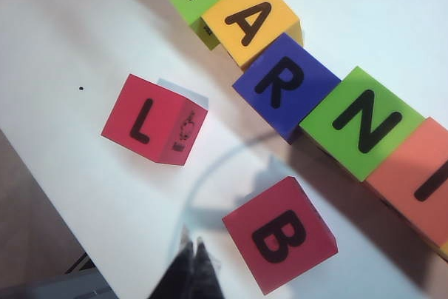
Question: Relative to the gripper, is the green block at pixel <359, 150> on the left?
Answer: No

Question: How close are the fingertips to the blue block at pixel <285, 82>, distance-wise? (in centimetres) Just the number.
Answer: 14.3

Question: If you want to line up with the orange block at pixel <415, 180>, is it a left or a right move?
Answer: right

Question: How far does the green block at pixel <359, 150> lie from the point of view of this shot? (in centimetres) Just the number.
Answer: 19.7

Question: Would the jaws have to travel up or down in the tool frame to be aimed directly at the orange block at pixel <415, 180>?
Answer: down

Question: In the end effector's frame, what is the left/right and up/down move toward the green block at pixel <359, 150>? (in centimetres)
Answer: 8.5 right, then 3.6 down

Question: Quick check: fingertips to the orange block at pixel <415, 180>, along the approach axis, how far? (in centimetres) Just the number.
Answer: 8.2

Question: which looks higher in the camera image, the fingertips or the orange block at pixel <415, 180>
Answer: The orange block at pixel <415, 180>

